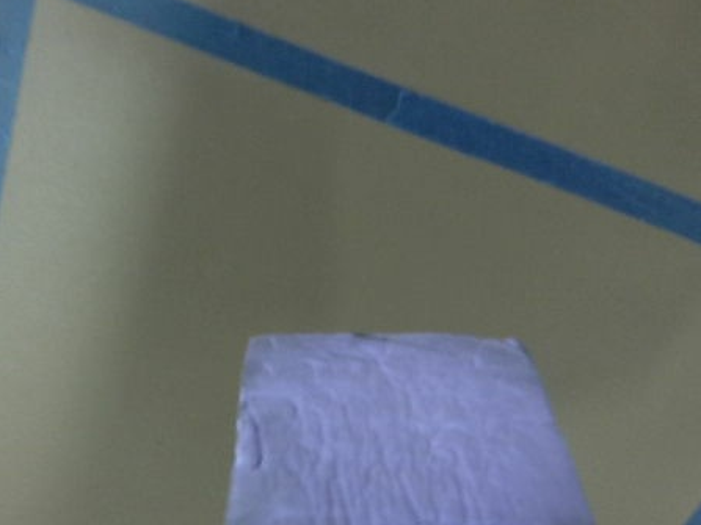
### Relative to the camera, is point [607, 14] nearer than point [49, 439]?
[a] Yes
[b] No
a

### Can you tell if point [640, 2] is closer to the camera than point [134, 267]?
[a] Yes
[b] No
a

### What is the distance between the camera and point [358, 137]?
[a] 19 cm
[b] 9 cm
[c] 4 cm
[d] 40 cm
a

